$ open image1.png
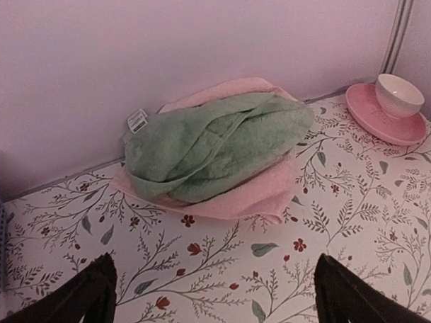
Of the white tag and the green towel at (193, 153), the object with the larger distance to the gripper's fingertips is the white tag.
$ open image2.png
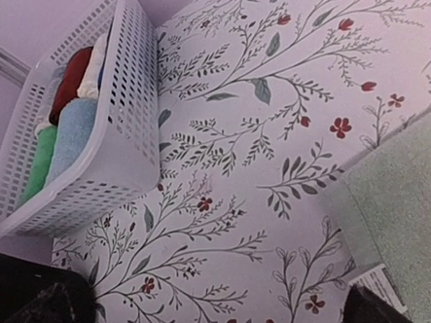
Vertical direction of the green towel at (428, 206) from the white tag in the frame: up
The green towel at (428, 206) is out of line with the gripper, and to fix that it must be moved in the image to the left.
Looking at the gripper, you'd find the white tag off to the right in this shot.
